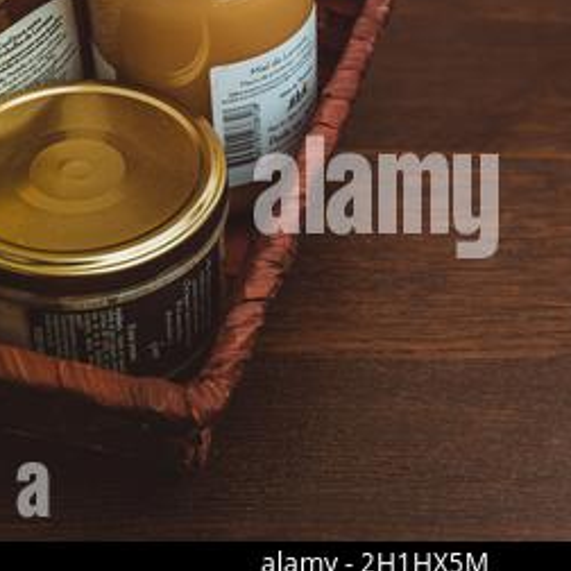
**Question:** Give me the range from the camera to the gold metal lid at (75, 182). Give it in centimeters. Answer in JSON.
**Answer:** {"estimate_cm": 63.1}

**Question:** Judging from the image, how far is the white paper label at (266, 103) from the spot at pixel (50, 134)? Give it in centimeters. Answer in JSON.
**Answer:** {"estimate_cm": 6.6}

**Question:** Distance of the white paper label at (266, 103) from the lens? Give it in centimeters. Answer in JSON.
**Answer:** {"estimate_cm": 66.8}

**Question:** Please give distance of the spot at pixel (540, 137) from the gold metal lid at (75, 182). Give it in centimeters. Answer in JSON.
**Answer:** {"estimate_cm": 18.2}

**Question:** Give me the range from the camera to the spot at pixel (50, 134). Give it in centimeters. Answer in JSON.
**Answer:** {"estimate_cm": 64.5}

